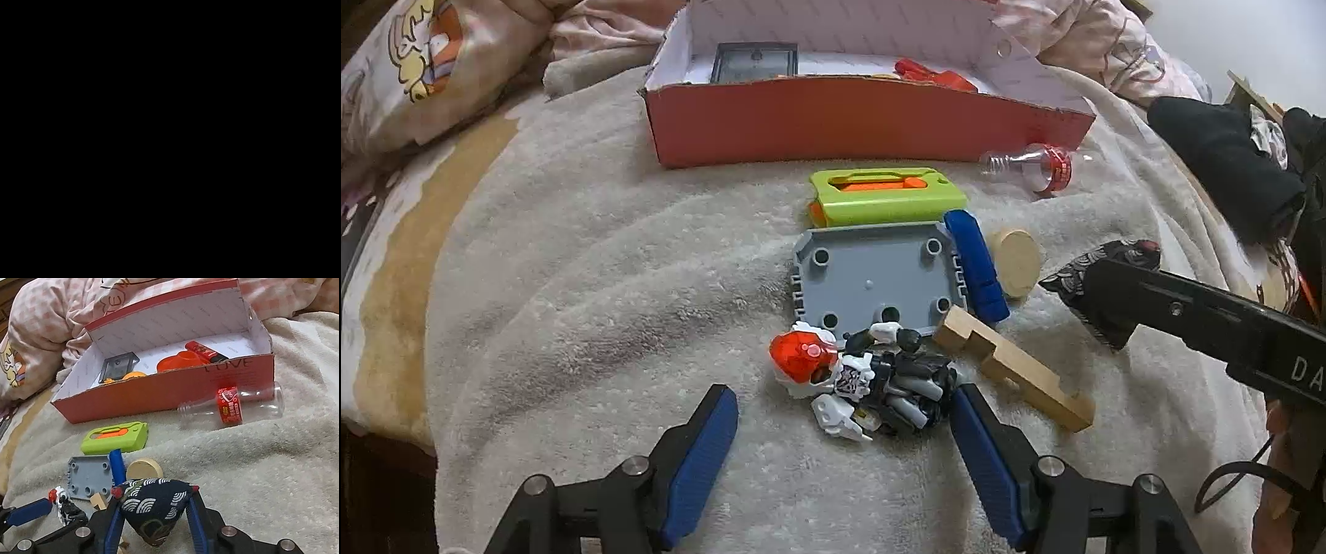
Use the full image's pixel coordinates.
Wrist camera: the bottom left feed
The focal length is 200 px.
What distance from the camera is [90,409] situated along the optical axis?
0.241 m

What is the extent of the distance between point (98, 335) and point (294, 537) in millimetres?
393

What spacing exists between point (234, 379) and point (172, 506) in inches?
4.94

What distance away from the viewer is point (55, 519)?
0.171 metres

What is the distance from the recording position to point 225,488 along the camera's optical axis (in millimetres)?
139

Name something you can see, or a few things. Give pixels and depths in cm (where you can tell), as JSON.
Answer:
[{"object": "empty clear bottle", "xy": [232, 408]}, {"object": "dark blue patterned beanbag", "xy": [157, 507], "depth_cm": 9.6}, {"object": "open red cardboard box", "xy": [163, 387], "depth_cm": 19.5}]

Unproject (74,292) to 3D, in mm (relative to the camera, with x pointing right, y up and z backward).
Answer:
(-224, 313, -385)

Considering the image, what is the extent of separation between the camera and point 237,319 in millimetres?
276

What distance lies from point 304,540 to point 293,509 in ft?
0.083

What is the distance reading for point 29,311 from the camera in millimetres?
361

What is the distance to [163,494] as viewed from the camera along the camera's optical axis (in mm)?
99

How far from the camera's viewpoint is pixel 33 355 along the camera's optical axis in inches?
16.36

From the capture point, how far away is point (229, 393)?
6.51 inches

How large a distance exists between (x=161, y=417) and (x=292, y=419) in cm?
13.3

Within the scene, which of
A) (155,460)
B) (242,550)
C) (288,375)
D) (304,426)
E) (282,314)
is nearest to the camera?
(242,550)

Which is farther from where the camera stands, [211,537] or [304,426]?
[304,426]

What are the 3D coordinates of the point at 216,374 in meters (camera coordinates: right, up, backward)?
(0.042, 0.038, -0.175)

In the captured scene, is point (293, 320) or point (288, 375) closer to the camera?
point (288, 375)
